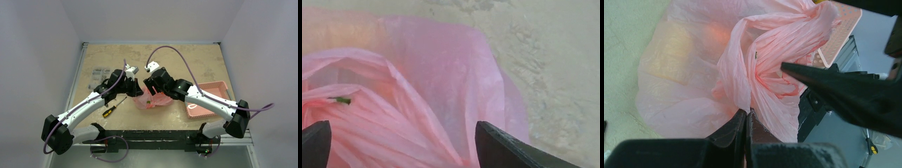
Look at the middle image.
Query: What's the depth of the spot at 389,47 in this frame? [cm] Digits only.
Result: 31.6
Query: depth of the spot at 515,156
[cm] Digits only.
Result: 10.2
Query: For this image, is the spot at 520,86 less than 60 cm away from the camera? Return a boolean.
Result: true
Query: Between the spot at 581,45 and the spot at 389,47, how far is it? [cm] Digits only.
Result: 27.1
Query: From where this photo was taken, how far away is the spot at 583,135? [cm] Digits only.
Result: 42.3
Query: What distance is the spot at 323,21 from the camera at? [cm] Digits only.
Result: 31.0
